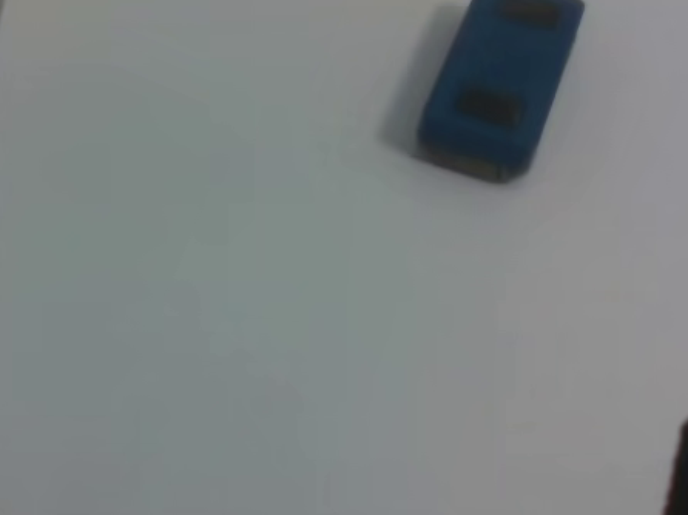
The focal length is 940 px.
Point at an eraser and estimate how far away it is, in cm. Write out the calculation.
Position in the image: (500, 74)
Endpoints: (446, 60), (554, 97)
Size in pixels = √((554 - 446)² + (97 - 60)²) = 114 px
Real size ≈ 5.3 cm
Distance = focal length · real size / size in pixels = 940 · 5.3 / 114 = 43.7 cm
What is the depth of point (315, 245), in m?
0.443
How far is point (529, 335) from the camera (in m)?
0.421
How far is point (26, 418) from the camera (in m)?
0.409
